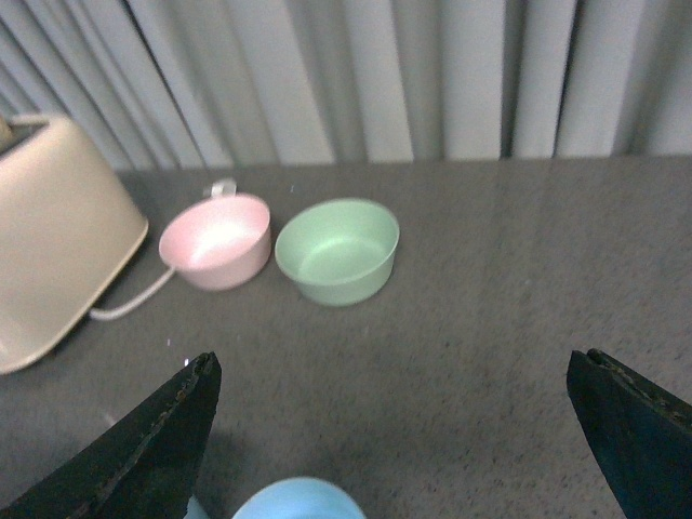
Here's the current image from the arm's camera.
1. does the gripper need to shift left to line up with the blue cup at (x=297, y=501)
Yes
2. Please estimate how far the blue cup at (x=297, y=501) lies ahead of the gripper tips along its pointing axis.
5.5 cm more.
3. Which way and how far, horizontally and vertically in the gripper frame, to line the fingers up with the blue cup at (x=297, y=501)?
Move 3.3 cm left and 14.8 cm down.
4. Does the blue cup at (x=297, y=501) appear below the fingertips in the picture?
Yes.
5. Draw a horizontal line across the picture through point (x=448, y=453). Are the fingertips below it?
No.
